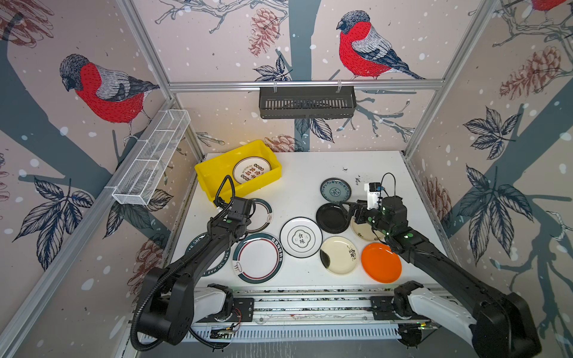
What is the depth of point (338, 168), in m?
1.186
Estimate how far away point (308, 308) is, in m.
0.759
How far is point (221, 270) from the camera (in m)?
0.836
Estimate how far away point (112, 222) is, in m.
0.683
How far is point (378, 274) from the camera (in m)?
0.811
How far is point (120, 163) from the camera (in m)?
0.718
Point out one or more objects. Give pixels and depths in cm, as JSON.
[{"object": "white plate red characters", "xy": [246, 169], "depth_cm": 116.2}, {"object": "large green-rimmed striped plate", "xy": [258, 258], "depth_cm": 85.7}, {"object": "white plate green clover motif", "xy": [301, 237], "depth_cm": 91.6}, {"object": "black hanging basket", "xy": [276, 102], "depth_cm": 97.5}, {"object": "white wire mesh basket", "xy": [137, 187], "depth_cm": 71.1}, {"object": "orange plate", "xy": [384, 266], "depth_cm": 83.4}]
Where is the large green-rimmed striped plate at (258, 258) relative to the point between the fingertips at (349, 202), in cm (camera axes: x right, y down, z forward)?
-34.9, 22.6, 3.2
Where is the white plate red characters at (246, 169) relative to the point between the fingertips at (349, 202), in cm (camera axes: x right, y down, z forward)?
-46.3, -12.7, 33.7
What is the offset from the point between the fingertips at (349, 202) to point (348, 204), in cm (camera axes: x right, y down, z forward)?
-2.3, -0.3, -8.0
